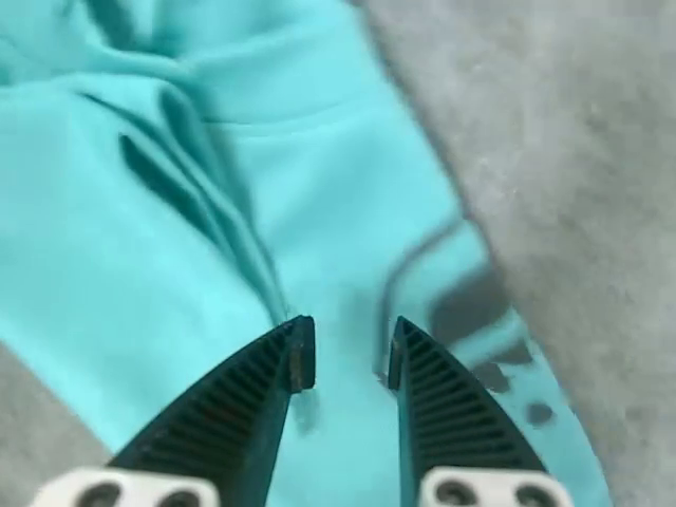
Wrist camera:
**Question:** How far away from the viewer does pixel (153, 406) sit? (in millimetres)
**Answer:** 157 millimetres.

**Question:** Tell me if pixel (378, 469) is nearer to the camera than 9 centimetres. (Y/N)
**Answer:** N.

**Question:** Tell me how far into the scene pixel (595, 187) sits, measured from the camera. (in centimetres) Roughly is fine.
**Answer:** 14 centimetres.

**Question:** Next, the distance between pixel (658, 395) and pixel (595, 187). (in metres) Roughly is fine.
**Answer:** 0.09 metres.

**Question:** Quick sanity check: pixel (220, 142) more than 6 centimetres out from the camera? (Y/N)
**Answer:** Y.

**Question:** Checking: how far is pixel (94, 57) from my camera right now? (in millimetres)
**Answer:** 131 millimetres.

